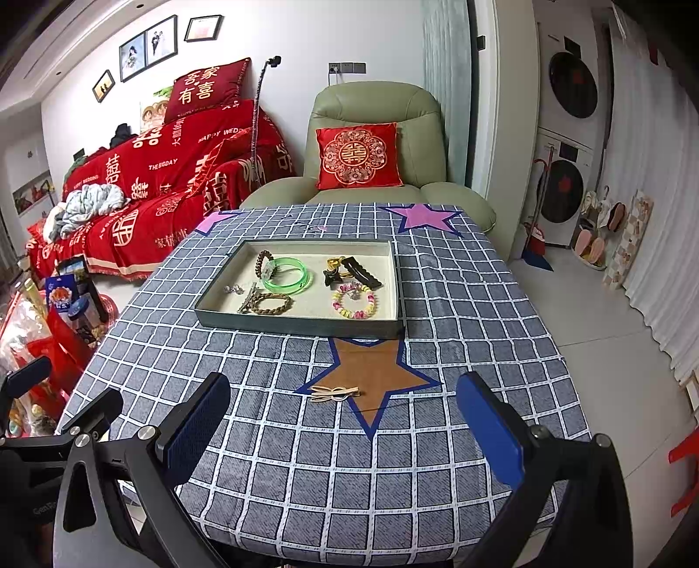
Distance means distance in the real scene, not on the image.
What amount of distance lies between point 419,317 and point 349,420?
183 mm

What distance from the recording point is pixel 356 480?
210 millimetres

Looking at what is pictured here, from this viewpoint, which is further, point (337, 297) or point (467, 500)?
point (337, 297)

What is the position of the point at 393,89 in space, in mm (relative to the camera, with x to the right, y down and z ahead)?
(283, -1158, 1140)

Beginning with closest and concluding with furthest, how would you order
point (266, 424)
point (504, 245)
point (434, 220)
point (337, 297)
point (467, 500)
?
point (467, 500) → point (266, 424) → point (337, 297) → point (434, 220) → point (504, 245)

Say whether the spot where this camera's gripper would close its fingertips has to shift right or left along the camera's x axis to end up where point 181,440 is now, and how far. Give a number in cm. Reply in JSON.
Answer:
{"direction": "left", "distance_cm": 5.2}

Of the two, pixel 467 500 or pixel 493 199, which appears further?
pixel 493 199

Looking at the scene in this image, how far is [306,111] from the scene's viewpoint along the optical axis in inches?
60.58

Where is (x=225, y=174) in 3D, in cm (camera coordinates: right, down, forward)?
(-51.4, -54.6, 101.4)

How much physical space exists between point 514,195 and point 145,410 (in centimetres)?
166.1

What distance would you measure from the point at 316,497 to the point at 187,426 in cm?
19.3

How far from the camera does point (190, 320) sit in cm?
38.1

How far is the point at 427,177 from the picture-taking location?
1.24m

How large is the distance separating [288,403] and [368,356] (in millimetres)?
112

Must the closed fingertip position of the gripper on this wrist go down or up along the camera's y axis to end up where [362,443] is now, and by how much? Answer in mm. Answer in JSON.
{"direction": "down", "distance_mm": 108}

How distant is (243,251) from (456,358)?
0.42 meters

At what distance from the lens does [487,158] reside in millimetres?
1088

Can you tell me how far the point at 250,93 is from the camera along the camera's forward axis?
1.42m

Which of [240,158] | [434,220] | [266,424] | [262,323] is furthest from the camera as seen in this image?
[240,158]

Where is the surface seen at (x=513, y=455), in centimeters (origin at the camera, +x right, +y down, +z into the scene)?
(5.1, 4.7, 5.8)

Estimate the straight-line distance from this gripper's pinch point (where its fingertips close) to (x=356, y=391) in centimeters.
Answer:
16.6

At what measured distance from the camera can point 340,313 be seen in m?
0.38

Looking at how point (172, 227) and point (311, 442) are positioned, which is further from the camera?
point (172, 227)

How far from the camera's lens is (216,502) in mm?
185

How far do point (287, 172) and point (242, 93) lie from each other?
2.420 feet

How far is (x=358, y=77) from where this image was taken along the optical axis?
4.597 ft

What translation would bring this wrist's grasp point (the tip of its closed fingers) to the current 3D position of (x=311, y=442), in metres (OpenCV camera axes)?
(-0.032, 0.108, 0.113)
